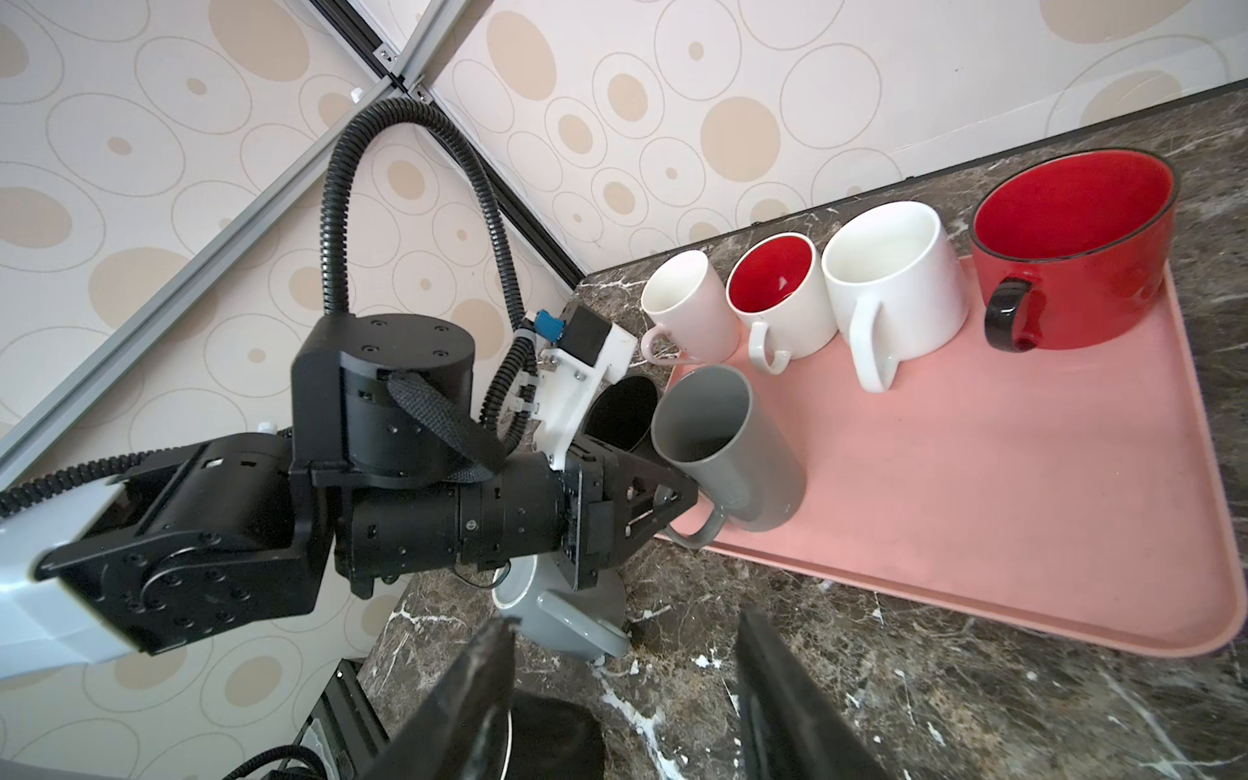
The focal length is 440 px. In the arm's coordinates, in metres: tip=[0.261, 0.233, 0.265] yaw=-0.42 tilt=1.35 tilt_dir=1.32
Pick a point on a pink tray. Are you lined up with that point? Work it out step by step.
Pink tray: pixel (1016, 494)
Going straight down, the gripper lands: below the image
Gap right in the image ≈ 0.119 m
Gap up in the image ≈ 0.118 m
Image right, in the arm's axes = (cos(yaw), sin(yaw)) = (cos(-0.42), sin(-0.42)) = (0.913, -0.408)
Image up, in the arm's axes = (-sin(yaw), cos(yaw)) = (0.408, 0.913)
Move = gap right * image right + gap up * image up = 0.119 * (0.913, -0.408) + 0.118 * (0.408, 0.913) = (0.157, 0.059) m
Goal = tip + move = (0.261, 0.233) + (0.157, 0.059) = (0.418, 0.292) m
Length of the move = sqrt(0.157^2 + 0.059^2) = 0.168 m
Lined up (within 0.02 m)? 0.168 >= 0.02, so no
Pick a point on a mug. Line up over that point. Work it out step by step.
Mug: pixel (890, 258)
Going straight down, the gripper lands: below the image
Gap right in the image ≈ 0.136 m
Gap up in the image ≈ 0.290 m
Image right, in the arm's axes = (cos(yaw), sin(yaw)) = (cos(-0.42), sin(-0.42)) = (0.913, -0.408)
Image up, in the arm's axes = (-sin(yaw), cos(yaw)) = (0.408, 0.913)
Move = gap right * image right + gap up * image up = 0.136 * (0.913, -0.408) + 0.290 * (0.408, 0.913) = (0.242, 0.209) m
Goal = tip + move = (0.261, 0.233) + (0.242, 0.209) = (0.503, 0.442) m
Length of the move = sqrt(0.242^2 + 0.209^2) = 0.320 m
Lined up before the move (within 0.02 m)? 0.320 >= 0.02, so no
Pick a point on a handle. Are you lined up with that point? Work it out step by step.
Handle: pixel (595, 629)
Going straight down, the gripper lands: below the image
Gap right in the image ≈ -0.170 m
Gap up in the image ≈ 0.094 m
Image right, in the arm's axes = (cos(yaw), sin(yaw)) = (cos(-0.42), sin(-0.42)) = (0.913, -0.408)
Image up, in the arm's axes = (-sin(yaw), cos(yaw)) = (0.408, 0.913)
Move = gap right * image right + gap up * image up = -0.170 * (0.913, -0.408) + 0.094 * (0.408, 0.913) = (-0.117, 0.155) m
Goal = tip + move = (0.261, 0.233) + (-0.117, 0.155) = (0.144, 0.388) m
Length of the move = sqrt((-0.117)^2 + 0.155^2) = 0.194 m
Lined up (within 0.02 m)? 0.194 >= 0.02, so no
